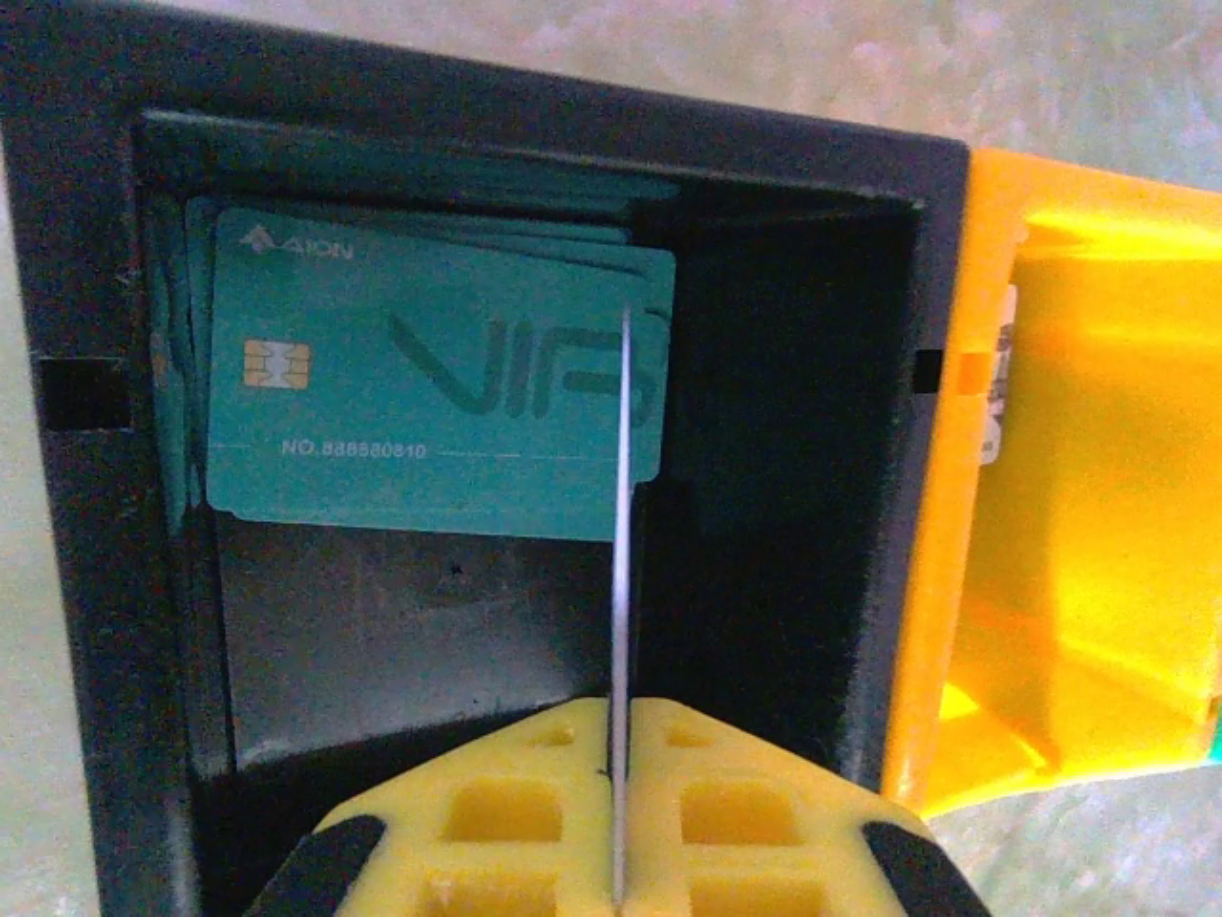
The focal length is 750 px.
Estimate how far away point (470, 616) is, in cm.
17.5
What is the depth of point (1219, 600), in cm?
18.7
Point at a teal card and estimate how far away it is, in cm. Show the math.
Position in the image: (417, 383)
Endpoints: (211, 361), (663, 392)
Size in the image = √((663 − 211)² + (392 − 361)²) = 453 px
Physical size ≈ 9.2 cm
Distance = focal length × physical size / size in the image = 750 × 9.2 / 453 = 15.2 cm
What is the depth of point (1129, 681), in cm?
20.6
